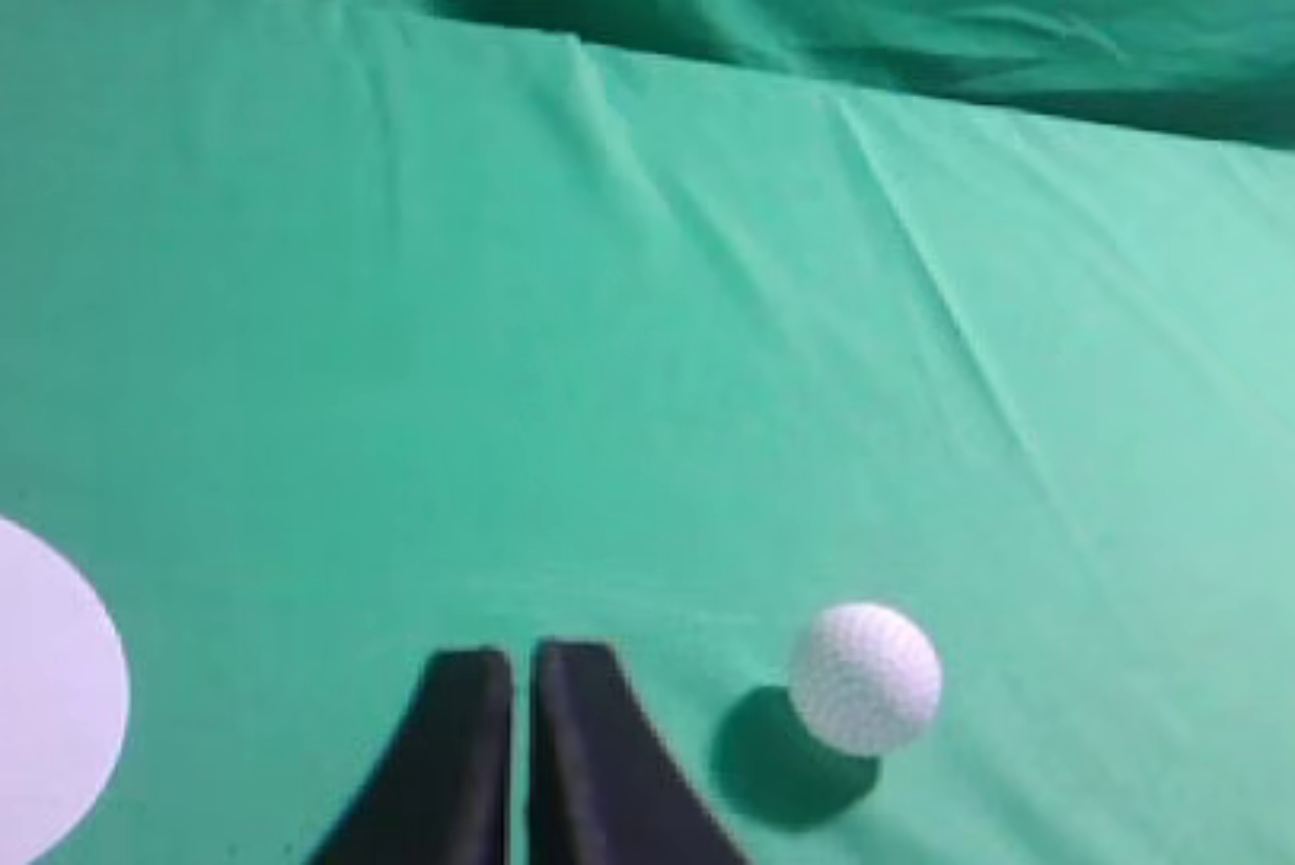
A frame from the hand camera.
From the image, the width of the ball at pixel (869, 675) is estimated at 39 millimeters.
